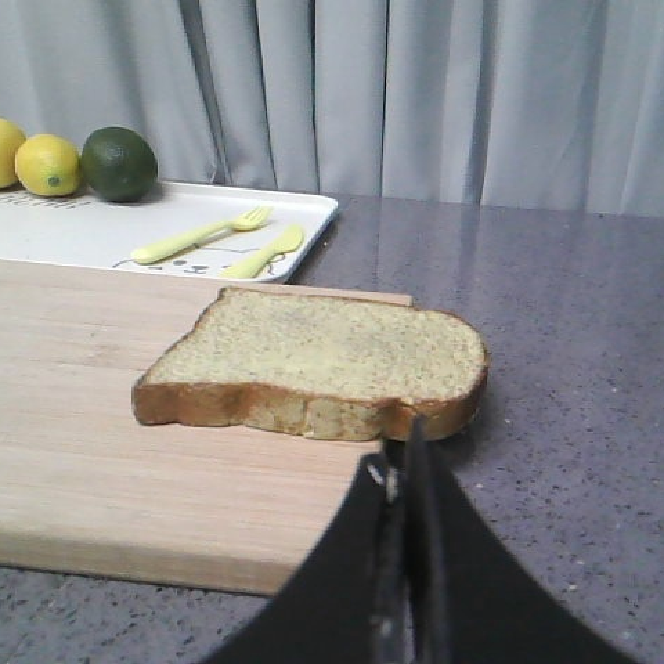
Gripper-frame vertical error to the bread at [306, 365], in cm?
down 5.3
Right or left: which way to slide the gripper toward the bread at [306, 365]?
left
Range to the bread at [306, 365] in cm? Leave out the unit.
29.5
